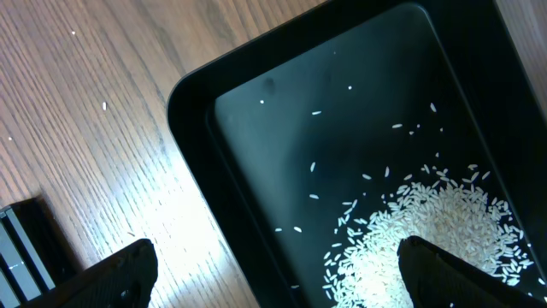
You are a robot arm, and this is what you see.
Question: On which side, left or right, of the fingers is the black tray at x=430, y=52?
Answer: right

Question: From the tips of the fingers, how far forward along the approach axis is the black tray?
Answer: 12.1 centimeters

